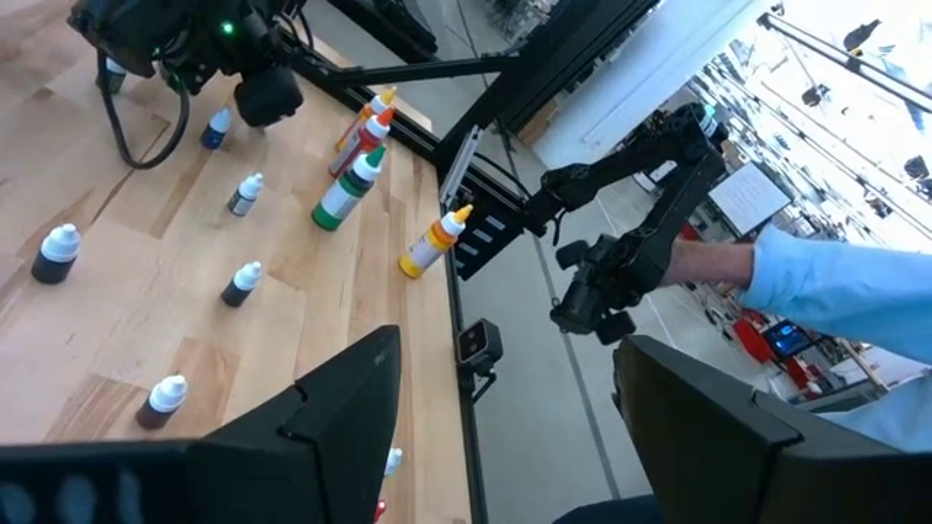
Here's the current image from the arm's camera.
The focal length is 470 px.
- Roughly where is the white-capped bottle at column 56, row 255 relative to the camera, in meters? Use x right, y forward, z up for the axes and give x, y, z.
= (-0.256, 0.289, 0.007)
